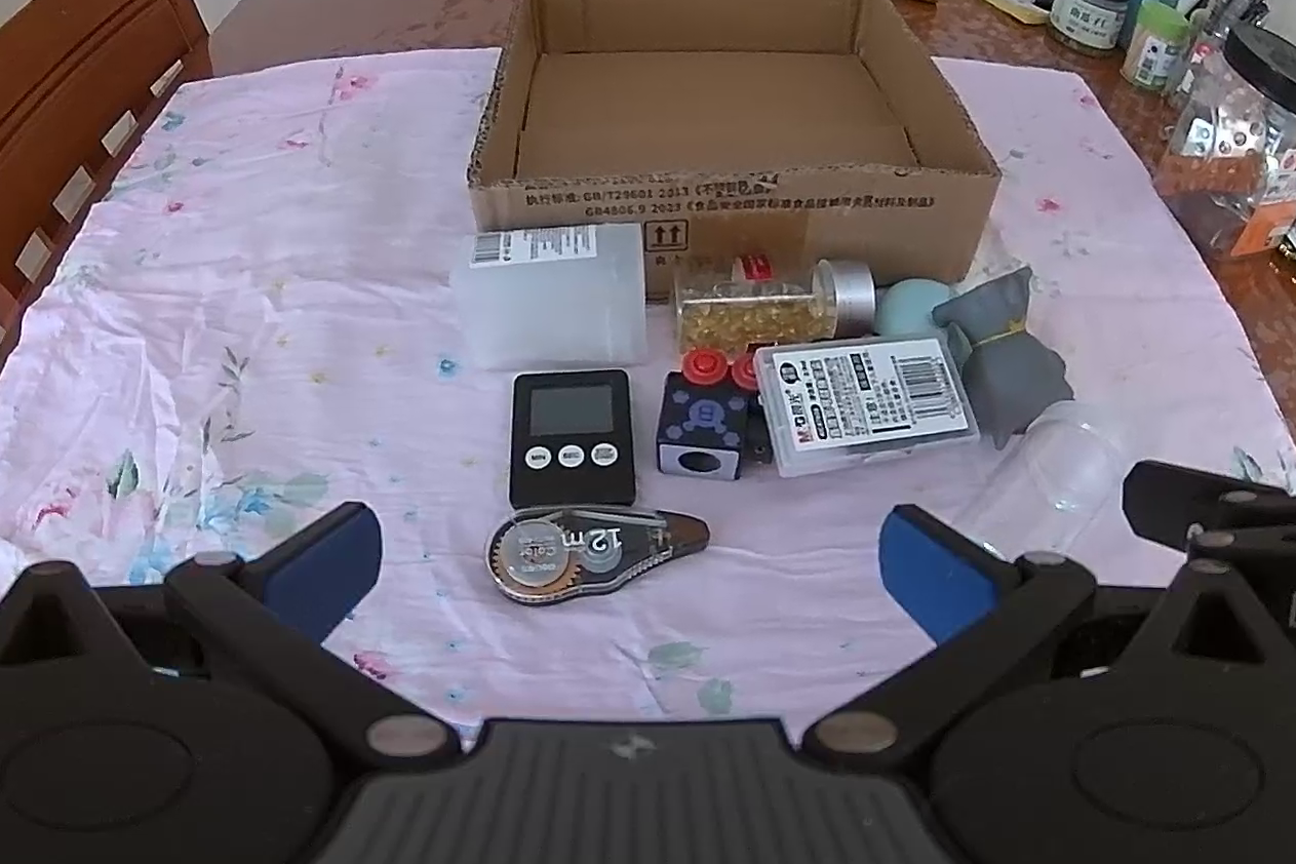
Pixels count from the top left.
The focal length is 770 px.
Is the pill bottle positioned on the right or on the left of the white plastic box located at (549, 298), as seen in the image? right
Camera directions only: what left/right, up/down and forward/back move takes the correction tape located at (590, 554) to the pill bottle located at (770, 298)? I need it in cm. No need to be exact. Count left and up and forward as positive. -8, 10, 5
how far and which way, in camera directions (left/right, up/down, forward/back), is the grey toy located at (1011, 359) from the empty cardboard box located at (734, 190)? I need it in cm. No need to be exact. Positive means left and up and forward. -12, -7, -2
Measured from the camera's view, what's the offset of the pill bottle located at (770, 298) from the dark cube toy located at (705, 426) in left/right, up/down and forward/back? I need it in cm. No need to be exact. Use signs: + is left and up and forward. -3, 5, 3
In the picture, would the pill bottle be moved right or left to get to the black timer? left
